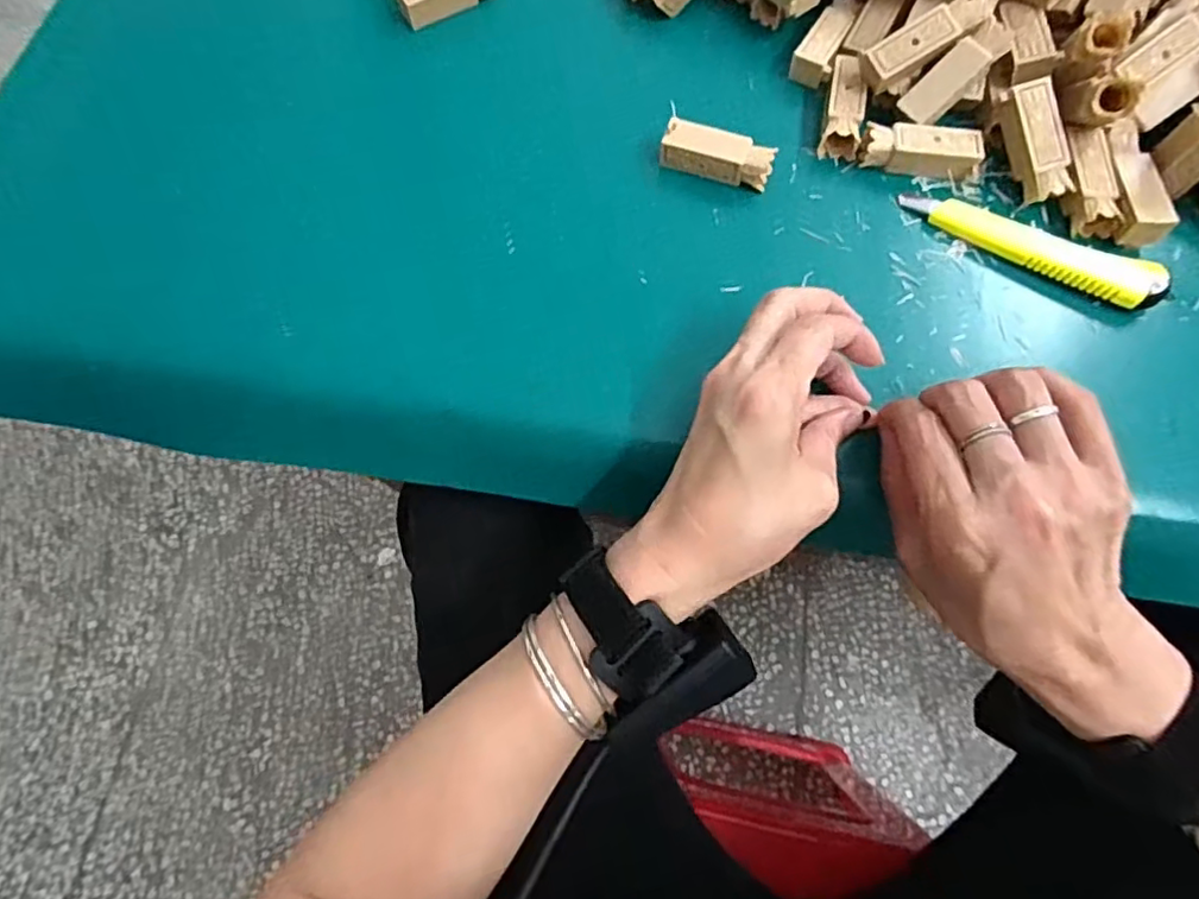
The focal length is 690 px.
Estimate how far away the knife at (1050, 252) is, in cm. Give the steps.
Edge pixels: (897, 203), (1169, 288)
Actual size parallel to the image plane ~ 14.9 cm
Size in pixels = sqrt((1169 - 897)**2 + (288 - 203)**2) = 285 px
Distance = focal length * actual size / size in pixels = 690 * 14.9 / 285 = 36.1 cm
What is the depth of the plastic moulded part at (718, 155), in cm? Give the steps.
Edge pixels: (661, 139), (772, 169)
Actual size parallel to the image plane ~ 6.5 cm
Size in pixels = sqrt((772 - 661)**2 + (169 - 139)**2) = 115 px
Distance = focal length * actual size / size in pixels = 690 * 6.5 / 115 = 39.0 cm
